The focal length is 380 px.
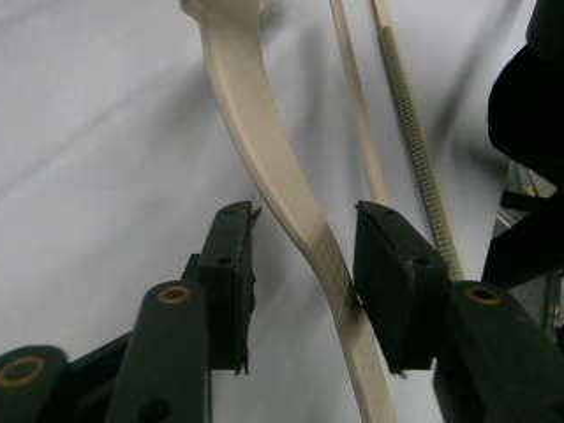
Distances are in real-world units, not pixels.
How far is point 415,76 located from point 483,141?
0.050m

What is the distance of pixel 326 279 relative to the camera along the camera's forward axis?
0.090 meters

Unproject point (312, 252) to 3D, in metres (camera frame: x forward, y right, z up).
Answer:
(0.086, 0.007, -0.009)

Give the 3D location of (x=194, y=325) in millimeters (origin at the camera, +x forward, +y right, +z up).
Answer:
(60, -14, -18)

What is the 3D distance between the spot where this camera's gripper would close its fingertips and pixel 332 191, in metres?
0.039

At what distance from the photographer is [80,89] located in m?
0.119

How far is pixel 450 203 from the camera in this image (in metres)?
0.174

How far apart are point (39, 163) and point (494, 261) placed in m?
0.438

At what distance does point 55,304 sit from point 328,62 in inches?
5.79

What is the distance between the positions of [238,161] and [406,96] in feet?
0.331

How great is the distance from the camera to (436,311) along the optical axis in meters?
0.073

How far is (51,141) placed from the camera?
0.109 metres

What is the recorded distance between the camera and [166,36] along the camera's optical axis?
14.2 centimetres

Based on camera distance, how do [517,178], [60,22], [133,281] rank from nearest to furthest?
[133,281] → [60,22] → [517,178]

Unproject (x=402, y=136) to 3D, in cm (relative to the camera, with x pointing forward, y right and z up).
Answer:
(17.9, 5.6, 3.5)

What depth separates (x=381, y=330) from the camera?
8.4cm

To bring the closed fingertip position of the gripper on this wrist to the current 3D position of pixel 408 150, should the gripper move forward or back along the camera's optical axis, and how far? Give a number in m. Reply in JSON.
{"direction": "forward", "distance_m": 0.062}

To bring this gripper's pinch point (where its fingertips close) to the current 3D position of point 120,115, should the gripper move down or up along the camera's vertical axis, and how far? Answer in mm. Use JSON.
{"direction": "up", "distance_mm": 39}

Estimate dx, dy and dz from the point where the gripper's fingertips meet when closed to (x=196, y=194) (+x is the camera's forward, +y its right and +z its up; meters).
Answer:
(0.008, -0.032, 0.013)

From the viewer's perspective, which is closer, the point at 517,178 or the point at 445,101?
the point at 445,101

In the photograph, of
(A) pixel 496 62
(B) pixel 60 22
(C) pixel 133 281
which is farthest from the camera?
(A) pixel 496 62

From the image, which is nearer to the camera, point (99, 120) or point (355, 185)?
point (99, 120)

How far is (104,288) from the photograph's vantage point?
0.328ft

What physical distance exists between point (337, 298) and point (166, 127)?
79mm

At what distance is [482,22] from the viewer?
26.1 cm

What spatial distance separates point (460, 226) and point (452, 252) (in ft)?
0.062

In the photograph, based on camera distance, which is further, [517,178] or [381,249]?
[517,178]
